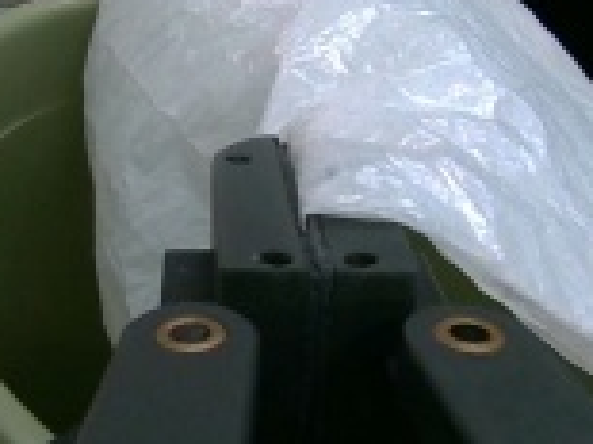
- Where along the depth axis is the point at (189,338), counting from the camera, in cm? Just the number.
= 7.5
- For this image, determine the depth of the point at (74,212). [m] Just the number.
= 0.255
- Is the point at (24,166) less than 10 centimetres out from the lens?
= No
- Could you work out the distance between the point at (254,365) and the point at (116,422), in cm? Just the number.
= 1.3
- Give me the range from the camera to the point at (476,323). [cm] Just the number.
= 7.7
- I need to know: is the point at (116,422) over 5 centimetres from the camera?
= Yes
